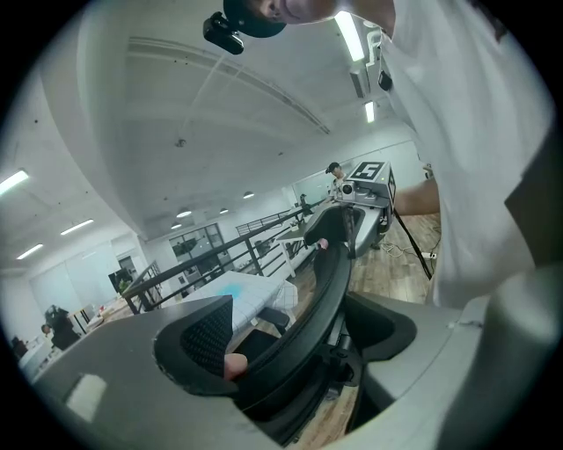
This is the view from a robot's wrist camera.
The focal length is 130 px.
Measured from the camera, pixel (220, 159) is 141 inches away.
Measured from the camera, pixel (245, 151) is 148 inches away.
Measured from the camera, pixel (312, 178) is 198 inches away.
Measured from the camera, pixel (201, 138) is 93 inches away.
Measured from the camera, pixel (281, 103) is 82 inches away.
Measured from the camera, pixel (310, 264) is 92 inches away.
